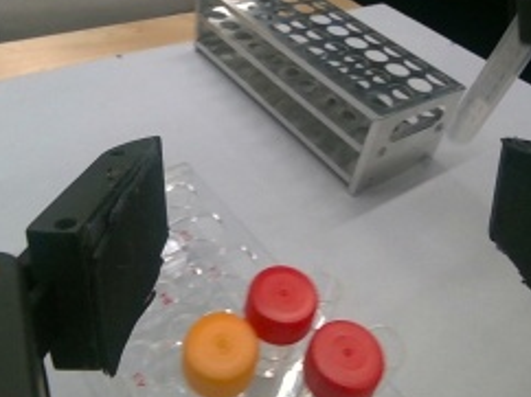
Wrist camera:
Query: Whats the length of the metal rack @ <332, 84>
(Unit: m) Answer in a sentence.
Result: The estimated length of the metal rack @ <332, 84> is 0.262 m.
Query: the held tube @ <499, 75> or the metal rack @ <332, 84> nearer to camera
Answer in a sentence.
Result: Measured from the camera, the closer of the held tube @ <499, 75> and the metal rack @ <332, 84> is the held tube.
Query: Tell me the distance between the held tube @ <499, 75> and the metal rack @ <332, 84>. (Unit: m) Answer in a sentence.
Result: The distance separating the held tube @ <499, 75> and the metal rack @ <332, 84> is roughly 0.146 m.
